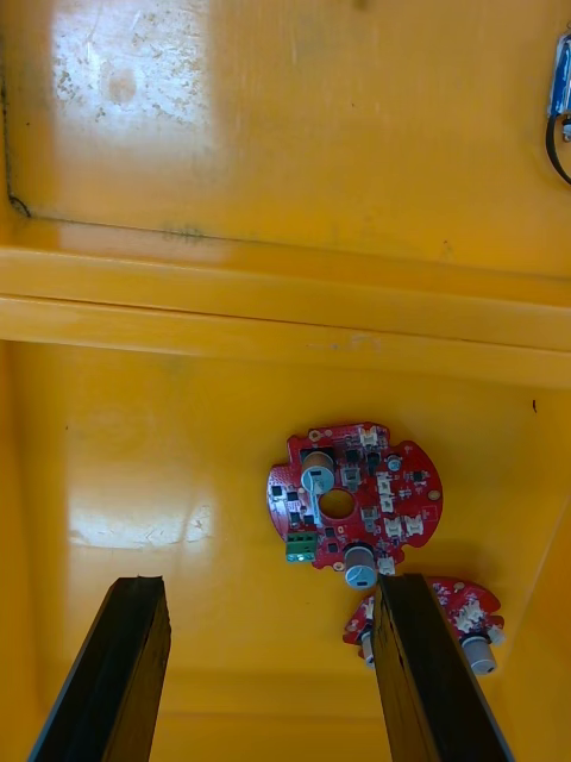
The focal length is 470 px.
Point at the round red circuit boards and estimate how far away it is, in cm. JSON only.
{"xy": [352, 497], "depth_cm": 24.6}
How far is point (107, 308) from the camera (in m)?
0.151
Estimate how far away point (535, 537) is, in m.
0.273
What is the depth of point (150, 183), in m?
0.200
